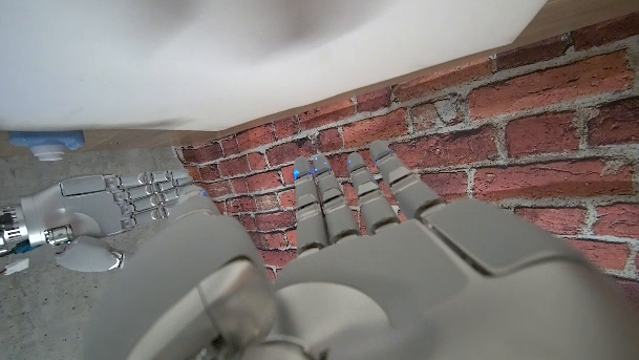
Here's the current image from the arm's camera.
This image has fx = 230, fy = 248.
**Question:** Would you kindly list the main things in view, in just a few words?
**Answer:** Two robotic hands, red brick pattern, grey surface, large white object, blue-and-white item

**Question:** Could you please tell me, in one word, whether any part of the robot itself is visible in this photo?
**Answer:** Yes

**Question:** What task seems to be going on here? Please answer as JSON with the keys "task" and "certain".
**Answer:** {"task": "unclear; a hand is held open over a patterned surface, not grasping anything", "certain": false}

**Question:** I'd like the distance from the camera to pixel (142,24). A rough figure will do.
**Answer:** 16 centimeters

